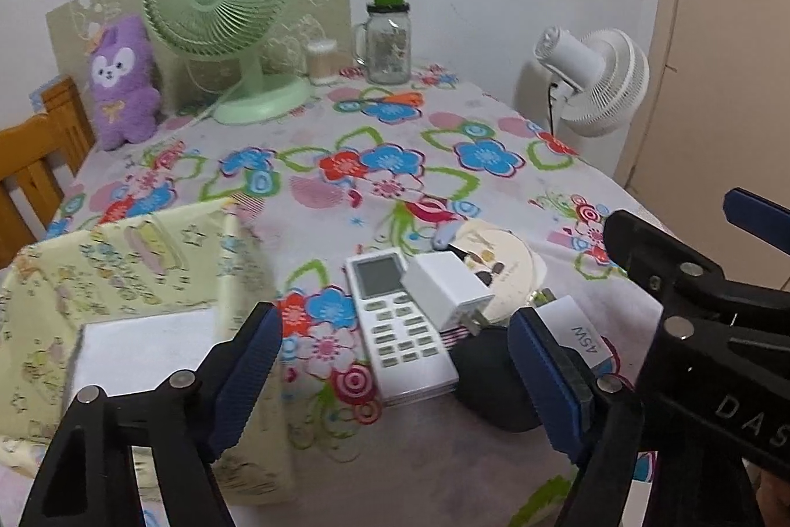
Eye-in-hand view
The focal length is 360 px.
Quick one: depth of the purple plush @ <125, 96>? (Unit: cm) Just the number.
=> 43.4
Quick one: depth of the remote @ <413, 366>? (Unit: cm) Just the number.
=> 18.8
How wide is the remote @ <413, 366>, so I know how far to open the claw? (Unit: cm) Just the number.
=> 3.9
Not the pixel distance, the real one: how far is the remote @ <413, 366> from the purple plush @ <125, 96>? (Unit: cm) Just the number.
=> 57.3
